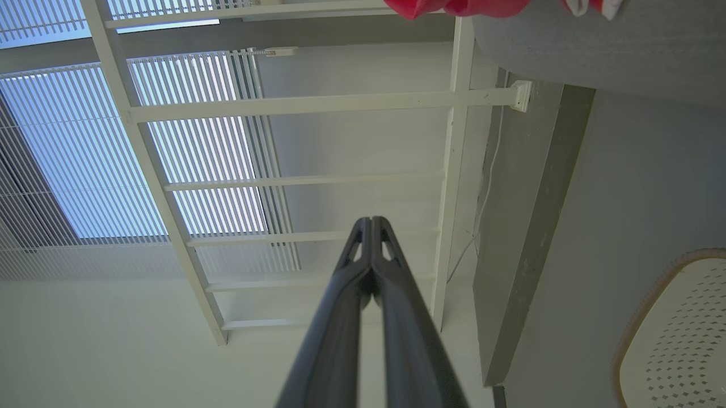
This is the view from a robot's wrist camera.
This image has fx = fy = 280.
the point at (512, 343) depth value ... 0.895 m
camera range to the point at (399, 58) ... 0.855 m
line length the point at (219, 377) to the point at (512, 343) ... 1.049 m
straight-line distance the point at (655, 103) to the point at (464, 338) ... 0.970 m
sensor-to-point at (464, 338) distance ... 1.086 m
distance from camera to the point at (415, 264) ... 1.042 m
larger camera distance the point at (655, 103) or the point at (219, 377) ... The point at (219, 377)
